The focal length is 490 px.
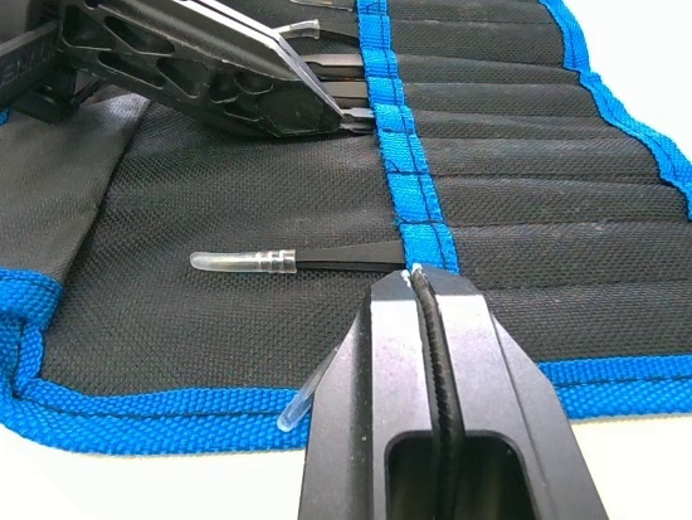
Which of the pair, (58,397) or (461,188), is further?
(461,188)

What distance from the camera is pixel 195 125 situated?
15.7 centimetres

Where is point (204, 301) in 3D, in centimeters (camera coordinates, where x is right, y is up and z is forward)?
(-3.3, -1.0, 11.7)

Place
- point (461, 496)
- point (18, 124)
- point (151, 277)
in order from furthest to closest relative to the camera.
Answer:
point (18, 124) → point (151, 277) → point (461, 496)

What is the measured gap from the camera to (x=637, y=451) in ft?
0.319

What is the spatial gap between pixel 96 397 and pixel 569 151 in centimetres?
14.4

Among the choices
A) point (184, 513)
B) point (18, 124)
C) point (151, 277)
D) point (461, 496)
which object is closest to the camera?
point (461, 496)

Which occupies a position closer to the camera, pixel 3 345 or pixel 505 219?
pixel 3 345

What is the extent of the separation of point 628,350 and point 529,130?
0.268 feet

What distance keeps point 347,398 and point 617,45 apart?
207 mm

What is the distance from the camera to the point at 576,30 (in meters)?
0.206

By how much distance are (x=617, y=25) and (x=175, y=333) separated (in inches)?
8.76

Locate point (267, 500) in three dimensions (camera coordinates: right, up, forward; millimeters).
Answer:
(-14, -44, 91)

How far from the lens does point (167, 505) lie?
0.296 feet

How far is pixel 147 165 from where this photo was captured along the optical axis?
143mm

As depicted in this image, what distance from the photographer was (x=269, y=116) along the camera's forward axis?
0.149 metres

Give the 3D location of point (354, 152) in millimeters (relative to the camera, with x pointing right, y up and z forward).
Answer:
(2, 32, 150)

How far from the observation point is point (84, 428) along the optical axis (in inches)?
3.83

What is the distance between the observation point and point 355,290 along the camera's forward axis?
11.9cm

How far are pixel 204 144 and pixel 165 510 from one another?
0.101 meters

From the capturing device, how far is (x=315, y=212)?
0.135 m

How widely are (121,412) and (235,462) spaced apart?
0.026 m
